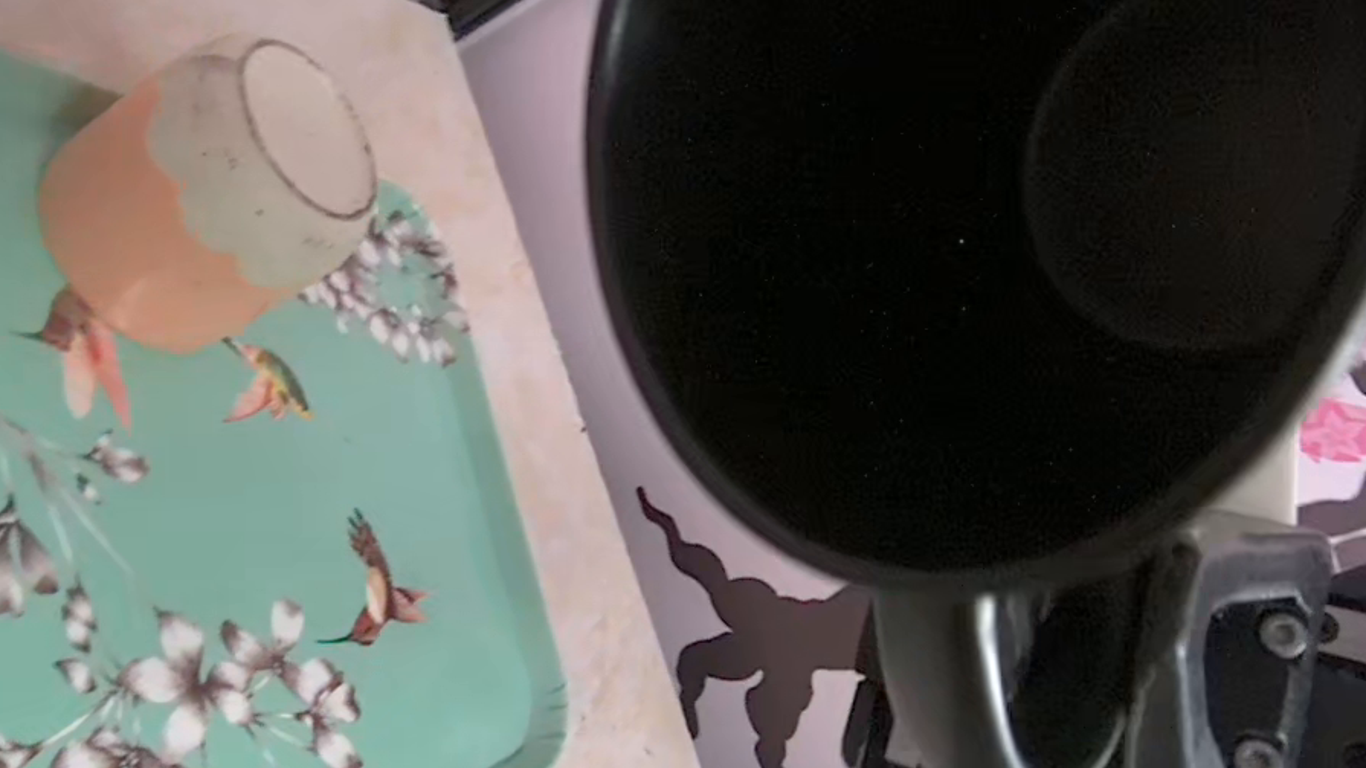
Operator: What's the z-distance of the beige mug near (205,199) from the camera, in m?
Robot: Around 0.355 meters
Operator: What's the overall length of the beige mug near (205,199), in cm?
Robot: Around 12.1 centimeters
